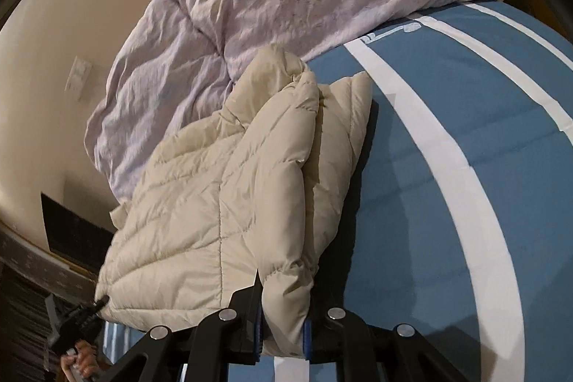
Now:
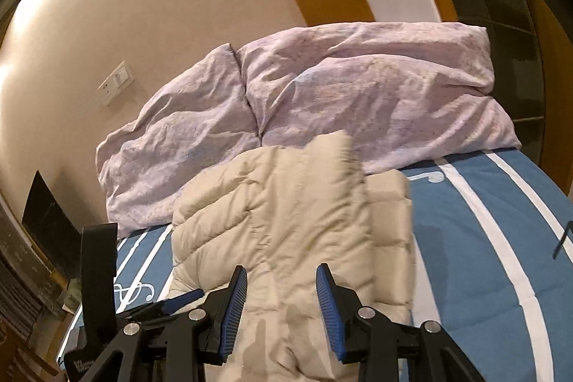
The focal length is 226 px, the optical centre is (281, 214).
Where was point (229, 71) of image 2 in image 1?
[170, 13]
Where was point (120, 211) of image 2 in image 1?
[122, 184]
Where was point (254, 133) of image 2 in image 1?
[215, 53]
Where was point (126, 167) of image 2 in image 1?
[112, 140]
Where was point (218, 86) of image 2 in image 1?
[164, 28]
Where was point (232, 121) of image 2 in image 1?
[189, 51]
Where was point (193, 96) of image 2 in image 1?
[146, 48]
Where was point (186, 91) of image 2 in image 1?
[137, 46]
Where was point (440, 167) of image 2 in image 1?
[414, 19]
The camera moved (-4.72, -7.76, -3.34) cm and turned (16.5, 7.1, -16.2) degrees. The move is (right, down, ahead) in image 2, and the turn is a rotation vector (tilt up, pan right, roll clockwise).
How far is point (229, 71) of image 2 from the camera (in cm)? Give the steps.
Same point in image 1: (170, 13)
Lens distortion: too large to triangulate
Estimated depth ≈ 42.6 cm
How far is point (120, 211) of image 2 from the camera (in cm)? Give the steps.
Same point in image 1: (122, 184)
Lens distortion: too large to triangulate
Estimated depth ≈ 59.8 cm
